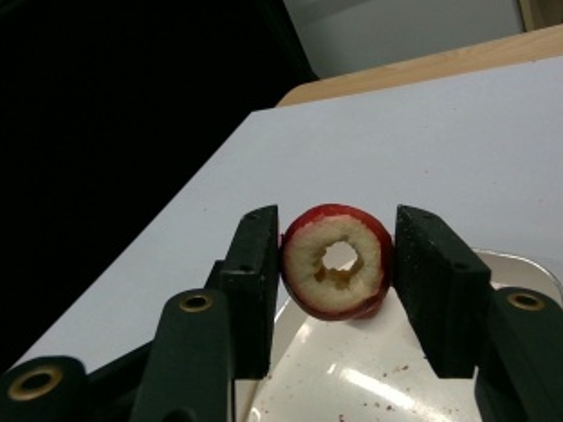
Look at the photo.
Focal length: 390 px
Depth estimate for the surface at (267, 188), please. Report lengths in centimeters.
42.4cm
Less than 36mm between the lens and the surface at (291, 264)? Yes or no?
No
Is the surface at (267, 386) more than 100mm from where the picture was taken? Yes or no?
Yes
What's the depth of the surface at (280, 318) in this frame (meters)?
0.254m
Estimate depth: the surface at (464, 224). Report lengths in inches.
9.5in
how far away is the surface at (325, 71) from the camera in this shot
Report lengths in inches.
63.2in
